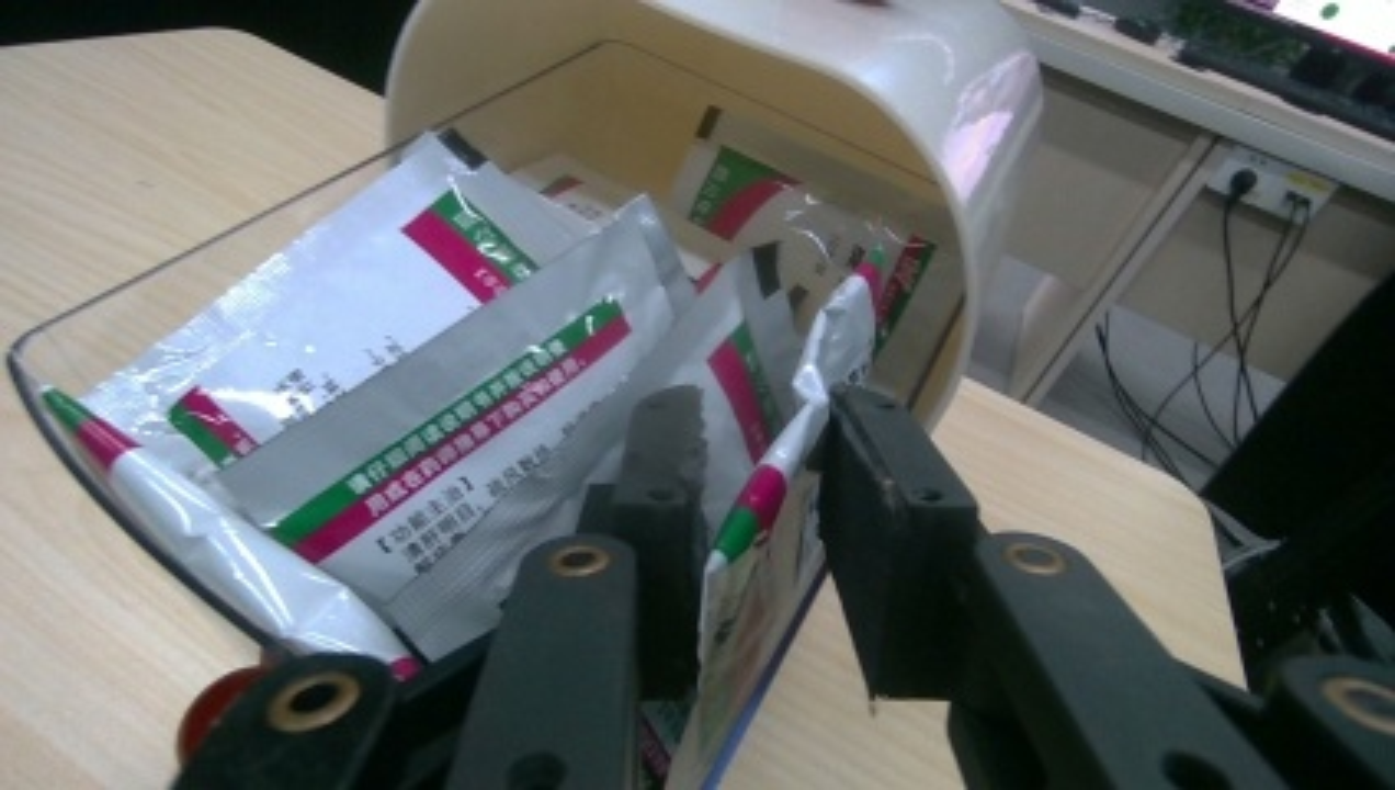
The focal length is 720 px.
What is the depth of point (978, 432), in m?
0.415
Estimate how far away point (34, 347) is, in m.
0.103
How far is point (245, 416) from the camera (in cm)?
11.7
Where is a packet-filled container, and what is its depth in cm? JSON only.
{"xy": [893, 87], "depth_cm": 11.1}
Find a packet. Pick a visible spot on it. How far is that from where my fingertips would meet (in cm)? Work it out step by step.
Where the fingertips would meet: at (752, 436), depth ≈ 11.2 cm
Packet: at (370, 485), depth ≈ 9.2 cm
Ahead = object depth − fingertip depth = 9.2 − 11.2 = -2.0 cm
Right of the fingertips ≈ -5.1 cm
Down from the fingertips ≈ 0.5 cm
Distance = √(ahead² + right² + down²) = √((-2.0)² + (-5.1)² + 0.5²) = 5.5 cm
